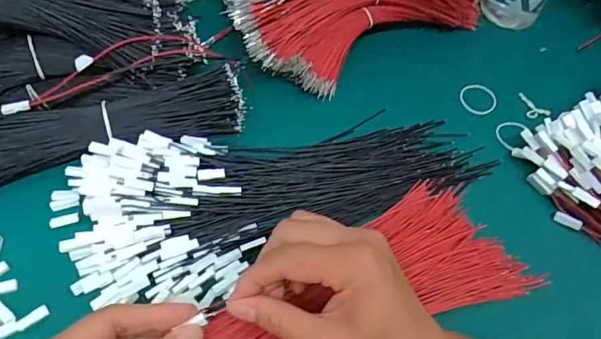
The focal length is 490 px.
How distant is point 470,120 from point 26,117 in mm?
365

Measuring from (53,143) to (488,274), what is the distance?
13.24 inches

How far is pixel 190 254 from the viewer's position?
340 mm

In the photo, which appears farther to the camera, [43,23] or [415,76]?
[415,76]

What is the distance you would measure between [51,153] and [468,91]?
1.182 ft

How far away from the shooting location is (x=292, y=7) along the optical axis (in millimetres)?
421

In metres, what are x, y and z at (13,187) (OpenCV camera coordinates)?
(-0.214, 0.013, 0.368)

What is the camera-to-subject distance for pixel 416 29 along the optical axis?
1.658 feet

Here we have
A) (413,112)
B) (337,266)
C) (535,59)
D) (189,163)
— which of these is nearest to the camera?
(337,266)

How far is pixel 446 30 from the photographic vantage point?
0.515 metres

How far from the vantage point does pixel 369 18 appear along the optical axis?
46.4cm

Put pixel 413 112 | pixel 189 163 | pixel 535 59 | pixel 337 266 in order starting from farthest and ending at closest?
pixel 535 59 → pixel 413 112 → pixel 189 163 → pixel 337 266

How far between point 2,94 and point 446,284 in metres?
0.360

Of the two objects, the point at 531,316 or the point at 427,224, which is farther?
the point at 531,316

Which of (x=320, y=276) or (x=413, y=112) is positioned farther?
(x=413, y=112)

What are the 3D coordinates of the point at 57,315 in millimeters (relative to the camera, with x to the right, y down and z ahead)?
(-158, 95, 321)

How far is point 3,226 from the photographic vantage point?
1.161 ft

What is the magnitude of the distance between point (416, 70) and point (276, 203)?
211 mm

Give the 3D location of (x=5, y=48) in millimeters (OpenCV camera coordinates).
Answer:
(-225, -92, 378)

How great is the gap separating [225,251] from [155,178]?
73 millimetres

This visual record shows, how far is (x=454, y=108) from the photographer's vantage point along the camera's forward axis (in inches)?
17.72

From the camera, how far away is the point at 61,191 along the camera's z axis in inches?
14.44

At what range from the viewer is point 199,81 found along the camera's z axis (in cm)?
40.7
